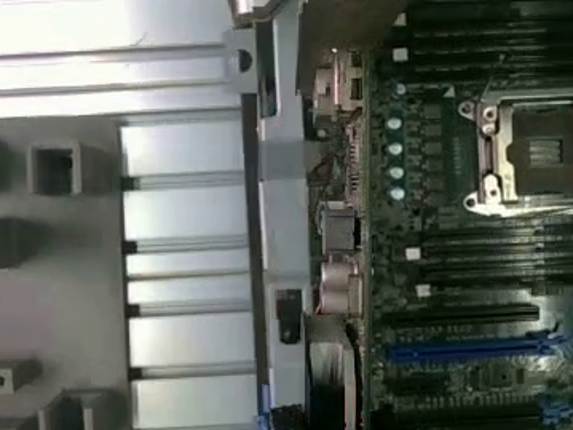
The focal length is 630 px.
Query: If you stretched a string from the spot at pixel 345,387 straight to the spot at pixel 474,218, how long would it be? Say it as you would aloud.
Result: Ten inches
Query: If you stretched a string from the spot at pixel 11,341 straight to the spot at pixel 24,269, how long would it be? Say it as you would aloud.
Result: Two inches
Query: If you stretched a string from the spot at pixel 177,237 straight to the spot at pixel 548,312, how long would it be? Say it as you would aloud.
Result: Nine inches
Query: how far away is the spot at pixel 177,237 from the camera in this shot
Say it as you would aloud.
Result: Sixteen inches
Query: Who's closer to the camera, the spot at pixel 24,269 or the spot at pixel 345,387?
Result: The spot at pixel 345,387
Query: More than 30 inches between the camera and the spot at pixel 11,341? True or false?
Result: False
